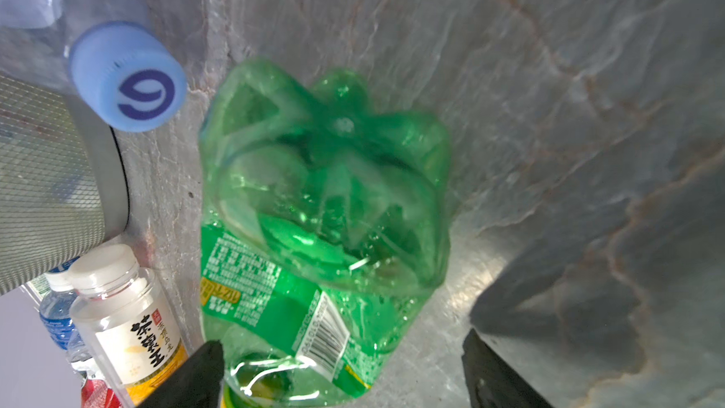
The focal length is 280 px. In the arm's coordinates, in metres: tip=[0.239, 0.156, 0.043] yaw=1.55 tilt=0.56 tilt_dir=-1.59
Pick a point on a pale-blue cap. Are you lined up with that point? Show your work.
Pale-blue cap: at (125, 76)
Spot straight below the gripper: (351, 337)
Offset right in the picture ≈ -0.079 m
Offset up in the picture ≈ 0.078 m
Picture right, in the arm's axes = (cos(yaw), sin(yaw)) = (cos(1.55), sin(1.55)) = (0.021, 1.000)
Picture up, in the arm's axes = (-sin(yaw), cos(yaw)) = (-1.000, 0.021)
Move = offset right * picture right + offset up * picture up = -0.079 * (0.021, 1.000) + 0.078 * (-1.000, 0.021) = (-0.080, -0.077) m
Goal = tip + move = (0.239, 0.156) + (-0.080, -0.077) = (0.159, 0.079) m
Distance to move = sqrt((-0.080)^2 + (-0.077)^2) = 0.111 m
Lined up (within 0.02 m)? 0.111 >= 0.02, so no
